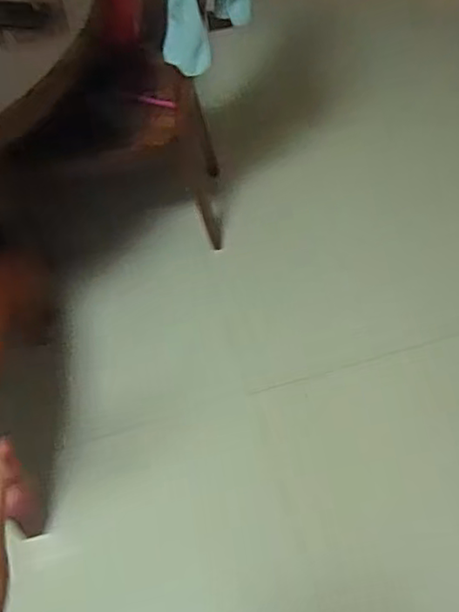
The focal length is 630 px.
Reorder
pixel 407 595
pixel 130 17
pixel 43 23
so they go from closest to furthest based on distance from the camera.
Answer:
pixel 407 595 → pixel 43 23 → pixel 130 17

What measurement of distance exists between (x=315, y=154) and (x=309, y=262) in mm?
390

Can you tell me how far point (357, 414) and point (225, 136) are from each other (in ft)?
3.411

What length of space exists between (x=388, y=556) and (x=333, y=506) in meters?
0.169

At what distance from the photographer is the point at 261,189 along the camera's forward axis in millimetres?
2045

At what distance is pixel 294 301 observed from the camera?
2.064 meters

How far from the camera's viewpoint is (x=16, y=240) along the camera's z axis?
170.6 cm

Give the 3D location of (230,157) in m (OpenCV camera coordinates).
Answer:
(0.003, -0.513, 2.154)

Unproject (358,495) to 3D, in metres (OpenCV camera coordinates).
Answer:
(0.318, 0.463, 1.585)

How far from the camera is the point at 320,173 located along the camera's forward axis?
7.177 ft

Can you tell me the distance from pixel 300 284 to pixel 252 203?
0.318 metres

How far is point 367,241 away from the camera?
2273 mm

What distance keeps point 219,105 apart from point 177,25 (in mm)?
752

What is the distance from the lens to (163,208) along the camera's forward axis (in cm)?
188.3

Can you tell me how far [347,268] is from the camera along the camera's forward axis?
2.228 metres

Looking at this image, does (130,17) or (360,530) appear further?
(130,17)

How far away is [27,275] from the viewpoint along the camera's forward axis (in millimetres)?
1755

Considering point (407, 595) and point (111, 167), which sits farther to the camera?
point (111, 167)

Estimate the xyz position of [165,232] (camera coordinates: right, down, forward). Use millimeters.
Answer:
(-193, -223, 1907)

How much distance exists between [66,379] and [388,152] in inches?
53.72

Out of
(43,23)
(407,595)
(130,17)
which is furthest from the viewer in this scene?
(130,17)

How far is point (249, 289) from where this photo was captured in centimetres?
198.6

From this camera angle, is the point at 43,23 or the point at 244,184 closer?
the point at 43,23
